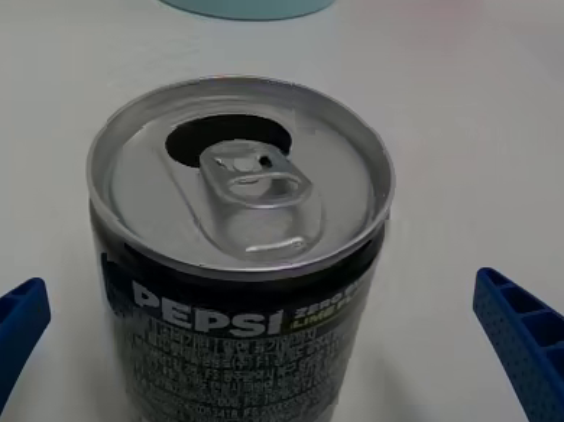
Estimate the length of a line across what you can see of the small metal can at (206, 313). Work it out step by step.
Real size ≈ 4.6 cm
Opposite edges: (114, 331), (369, 284)
Size in pixels = √((369 − 114)² + (331 − 284)²) = 259 px
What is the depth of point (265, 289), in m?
0.082
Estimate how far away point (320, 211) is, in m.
0.092
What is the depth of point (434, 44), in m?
0.374
